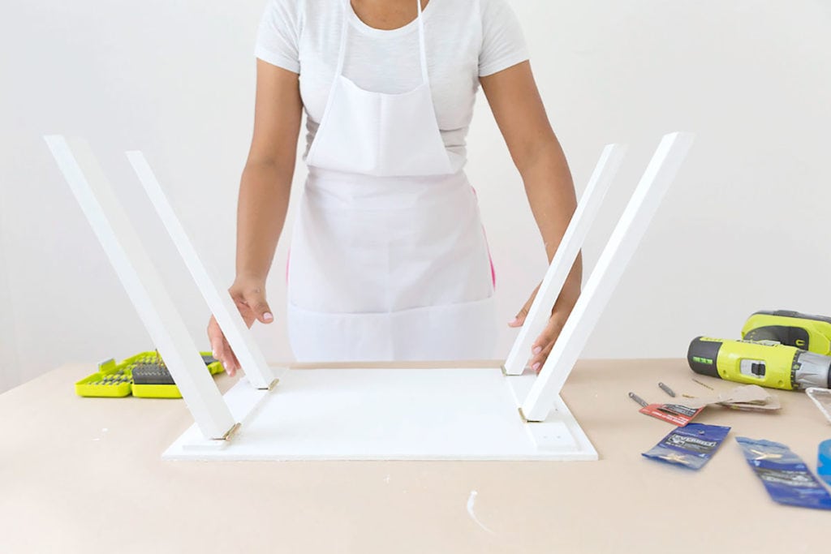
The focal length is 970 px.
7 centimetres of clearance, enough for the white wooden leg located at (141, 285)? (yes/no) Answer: yes
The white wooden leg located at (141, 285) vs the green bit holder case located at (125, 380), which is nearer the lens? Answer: the white wooden leg
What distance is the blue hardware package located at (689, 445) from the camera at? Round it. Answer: 45 inches
